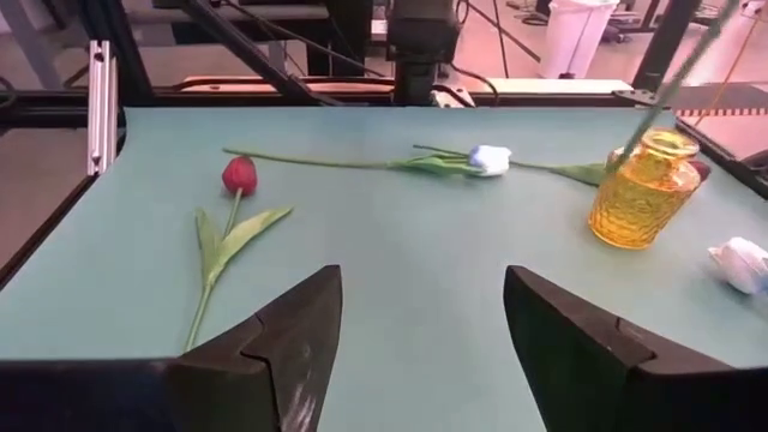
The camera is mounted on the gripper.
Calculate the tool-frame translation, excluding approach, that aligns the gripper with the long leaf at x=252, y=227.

13.6 centimeters to the left / 7.7 centimeters down

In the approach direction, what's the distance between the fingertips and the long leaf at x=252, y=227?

23.4 centimeters

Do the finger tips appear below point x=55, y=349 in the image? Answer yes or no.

No

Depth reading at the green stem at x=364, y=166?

45.2 centimeters

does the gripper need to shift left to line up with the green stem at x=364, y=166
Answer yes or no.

Yes

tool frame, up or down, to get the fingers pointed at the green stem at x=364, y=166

Down

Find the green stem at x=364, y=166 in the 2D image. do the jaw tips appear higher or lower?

Lower

